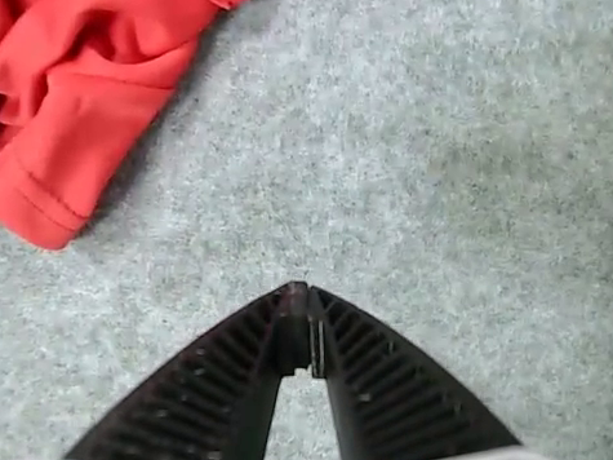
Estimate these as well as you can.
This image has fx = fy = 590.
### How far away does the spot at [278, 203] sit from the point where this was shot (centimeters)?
around 18.8 cm

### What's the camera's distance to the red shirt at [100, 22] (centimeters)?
around 16.9 cm

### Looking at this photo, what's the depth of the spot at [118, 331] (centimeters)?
around 19.8 cm

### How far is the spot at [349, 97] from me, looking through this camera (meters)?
around 0.182 m

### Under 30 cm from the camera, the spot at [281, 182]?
yes

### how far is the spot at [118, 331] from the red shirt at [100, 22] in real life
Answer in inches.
around 3.8 in

